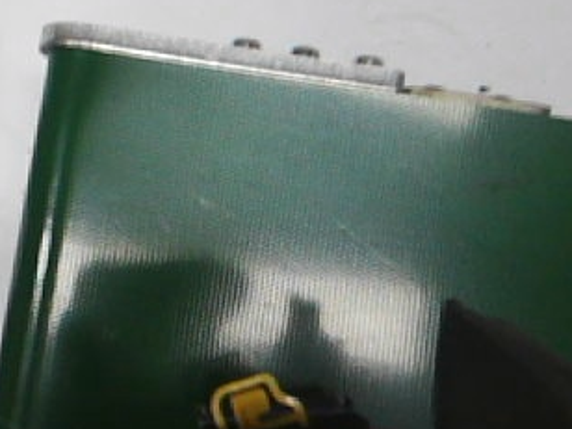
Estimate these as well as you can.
| the point at [43, 123] depth (inches) | 7.8 |
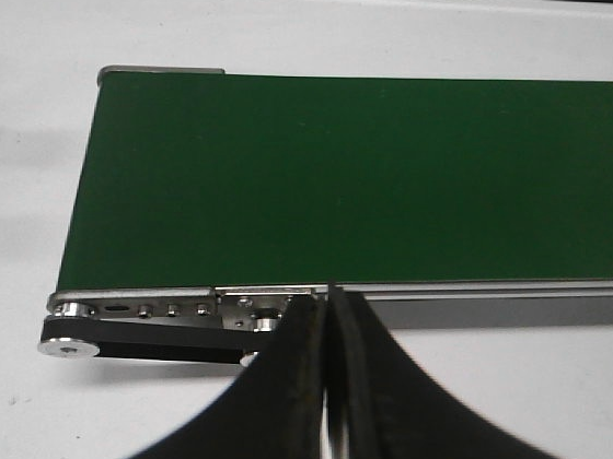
| the point at [258, 402] depth (inches) | 3.0 |
